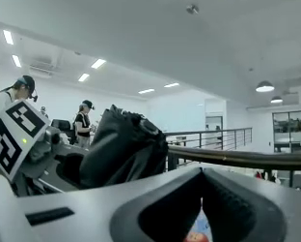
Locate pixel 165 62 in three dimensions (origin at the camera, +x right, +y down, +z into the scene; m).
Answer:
(0.269, -1.231, 2.957)

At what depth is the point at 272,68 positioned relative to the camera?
3.727m

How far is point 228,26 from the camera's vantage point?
270.3 cm

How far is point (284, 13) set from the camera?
1679 millimetres

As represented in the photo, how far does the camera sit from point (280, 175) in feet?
19.280

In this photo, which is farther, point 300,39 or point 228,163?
point 300,39

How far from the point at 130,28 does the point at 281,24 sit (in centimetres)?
350.2

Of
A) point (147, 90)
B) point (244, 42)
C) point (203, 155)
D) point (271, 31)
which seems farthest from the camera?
point (147, 90)

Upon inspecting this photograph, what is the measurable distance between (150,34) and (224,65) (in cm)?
280.3

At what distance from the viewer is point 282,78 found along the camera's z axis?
13.452ft

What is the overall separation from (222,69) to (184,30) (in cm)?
193.4

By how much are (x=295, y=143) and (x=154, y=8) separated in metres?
7.942

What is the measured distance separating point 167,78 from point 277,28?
3092mm

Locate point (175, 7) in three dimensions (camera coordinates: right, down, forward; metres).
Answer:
(0.379, -2.420, 2.558)

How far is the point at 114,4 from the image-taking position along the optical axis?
216.5 cm

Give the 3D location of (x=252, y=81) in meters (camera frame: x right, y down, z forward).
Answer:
(4.236, -1.645, 4.939)

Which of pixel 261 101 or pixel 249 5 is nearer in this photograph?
pixel 249 5

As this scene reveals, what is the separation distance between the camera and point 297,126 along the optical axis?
176.36 inches

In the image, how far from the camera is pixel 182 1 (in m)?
2.366

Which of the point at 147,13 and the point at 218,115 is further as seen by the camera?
the point at 218,115

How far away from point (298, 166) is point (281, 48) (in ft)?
14.801

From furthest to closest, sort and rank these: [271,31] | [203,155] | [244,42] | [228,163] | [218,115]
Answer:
[218,115], [244,42], [271,31], [203,155], [228,163]

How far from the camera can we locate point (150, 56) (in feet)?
9.022
